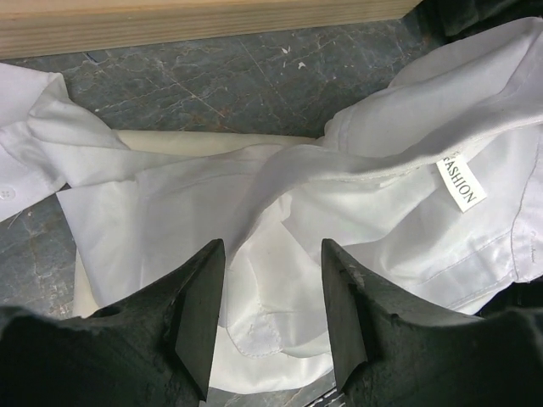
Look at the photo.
What's the 3D distance the spot at pixel (428, 41) to the spot at pixel (512, 170)? Answer in millimeters. Tell me briefly.
My estimate is 402 mm.
How long would a straight line from the spot at pixel (496, 278) to the spot at pixel (347, 13) be? Answer in millimeters. Tell me briefly.
356 mm
I need to know which is nearer the camera, the spot at pixel (353, 281) or the spot at pixel (449, 264). Tell me briefly.
The spot at pixel (353, 281) is the nearer one.
Calculate the distance from the spot at pixel (278, 319) to the spot at pixel (353, 281). Answer in millimeters. Tell me briefly.
Close to 128 mm.
What's the z-distance of the spot at pixel (512, 170) from the camera? Answer in millimeters. Tell me briefly.
Approximately 169 mm.
Estimate depth: the spot at pixel (278, 319). Answer in millimeters. Tell me briefly.
Around 210 mm.
Please report the distance between the lens and the spot at pixel (496, 278). Answer in millimeters. Tell me briefly.
Depth: 177 mm.
The spot at pixel (347, 13) is how far from the camera? Answer in millimeters. Tell me briefly.
Its depth is about 403 mm.
